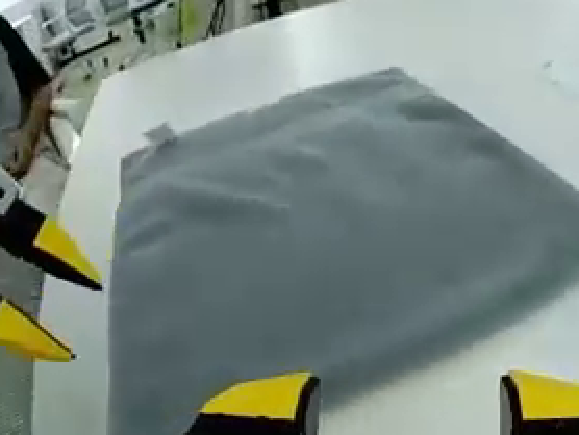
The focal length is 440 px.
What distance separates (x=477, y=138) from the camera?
36.9 cm

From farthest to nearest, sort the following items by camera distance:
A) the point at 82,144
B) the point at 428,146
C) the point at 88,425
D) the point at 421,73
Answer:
the point at 82,144 > the point at 421,73 > the point at 428,146 > the point at 88,425

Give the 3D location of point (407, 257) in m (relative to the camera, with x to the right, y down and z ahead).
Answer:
(0.080, 0.028, 0.293)

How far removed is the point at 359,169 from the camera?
0.378 metres

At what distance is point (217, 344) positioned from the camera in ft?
0.928

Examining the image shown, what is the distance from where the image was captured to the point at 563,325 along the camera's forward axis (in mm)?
218

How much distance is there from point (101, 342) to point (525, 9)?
75.9cm

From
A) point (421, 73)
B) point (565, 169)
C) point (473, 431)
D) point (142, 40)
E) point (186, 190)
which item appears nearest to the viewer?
point (473, 431)

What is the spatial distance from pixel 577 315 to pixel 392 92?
0.328 m

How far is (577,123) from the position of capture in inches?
13.77

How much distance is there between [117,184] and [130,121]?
16.1 centimetres

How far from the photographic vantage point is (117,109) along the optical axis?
0.651 meters

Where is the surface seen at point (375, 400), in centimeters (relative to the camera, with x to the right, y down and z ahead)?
(4.3, 10.2, 22.6)

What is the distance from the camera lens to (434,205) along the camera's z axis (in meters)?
0.322

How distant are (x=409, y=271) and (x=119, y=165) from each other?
1.236 ft

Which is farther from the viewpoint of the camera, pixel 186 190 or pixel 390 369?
pixel 186 190

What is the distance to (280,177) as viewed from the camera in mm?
400

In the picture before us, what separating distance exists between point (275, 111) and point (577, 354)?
1.323ft

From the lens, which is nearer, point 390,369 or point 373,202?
point 390,369

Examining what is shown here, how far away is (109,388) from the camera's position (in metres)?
0.277

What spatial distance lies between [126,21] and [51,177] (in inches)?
139.89

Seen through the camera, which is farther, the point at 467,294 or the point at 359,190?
the point at 359,190

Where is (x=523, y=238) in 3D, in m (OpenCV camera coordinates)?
(0.160, 0.017, 0.274)
